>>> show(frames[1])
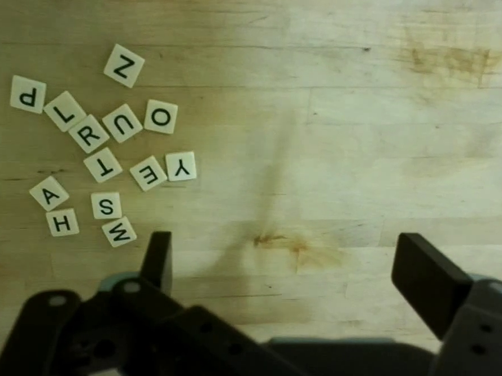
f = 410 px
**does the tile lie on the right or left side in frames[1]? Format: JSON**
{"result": "left"}

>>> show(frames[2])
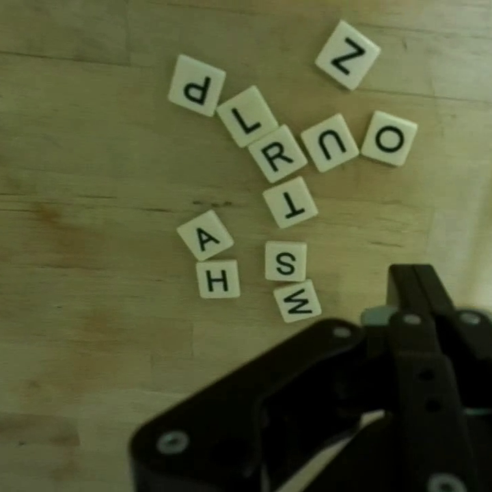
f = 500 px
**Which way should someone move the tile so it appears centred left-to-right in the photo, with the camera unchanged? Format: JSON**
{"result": "left"}

